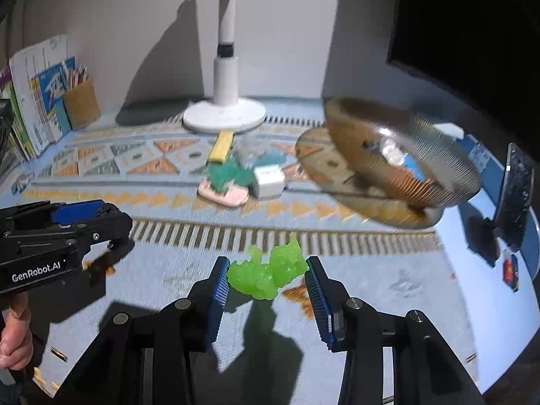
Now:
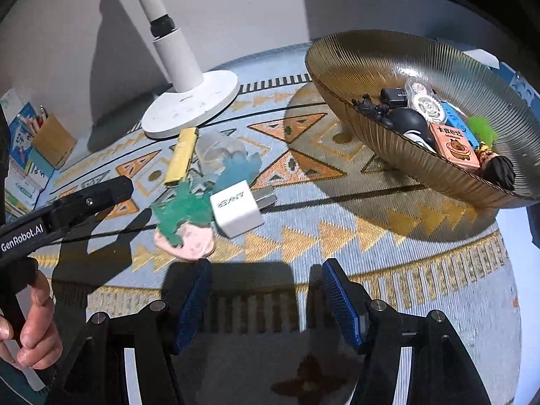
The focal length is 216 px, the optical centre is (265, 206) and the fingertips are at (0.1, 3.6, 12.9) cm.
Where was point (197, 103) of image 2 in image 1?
[235, 116]
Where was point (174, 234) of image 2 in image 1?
[222, 186]
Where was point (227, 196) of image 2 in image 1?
[266, 169]
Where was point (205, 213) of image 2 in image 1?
[248, 178]
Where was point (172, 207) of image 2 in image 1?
[223, 170]
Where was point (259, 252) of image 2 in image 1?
[277, 209]
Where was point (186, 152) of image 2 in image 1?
[226, 146]
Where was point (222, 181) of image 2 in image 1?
[261, 162]
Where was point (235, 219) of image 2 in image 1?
[270, 184]
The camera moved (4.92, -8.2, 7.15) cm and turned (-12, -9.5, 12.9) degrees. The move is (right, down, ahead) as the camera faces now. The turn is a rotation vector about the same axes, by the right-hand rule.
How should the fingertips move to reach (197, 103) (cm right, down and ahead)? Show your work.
Match in image 1: (235, 116)
Lens distortion: too large to triangulate
Depth by eye ≈ 24.8 cm
Right of the camera ≈ -8.8 cm
Down from the camera ≈ -13.5 cm
From the fingertips = (right, down, depth) - fingertips = (-8.8, -13.5, 24.8) - (0.1, 3.6, 12.9) = (-8.9, -17.1, 11.9) cm
Between the fingers? no
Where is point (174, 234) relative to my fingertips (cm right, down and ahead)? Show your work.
Match in image 1: (222, 186)
Lens distortion: small
Without the rotation = (222, 186) rotated by (12, 9.5, -12.9) degrees = (249, 146)
Parallax in y = 146 - 234 = -88 px
Pixels from centre = 146 - 206 = -60 px
Depth = (focal length × move down - pixels from centre × move ahead) / parallax = (216 × (-8.2) - (-60) × 7.15) / (-88) = (-1771.2 - (-429)) / (-88) = -1342.2 / (-88) = 15.3 cm
Right of the camera ≈ -6.8 cm
Down from the camera ≈ 2.1 cm
From the fingertips = (right, down, depth) - fingertips = (-6.8, 2.1, 15.3) - (0.1, 3.6, 12.9) = (-6.9, -1.5, 2.4) cm
Between the fingers? no
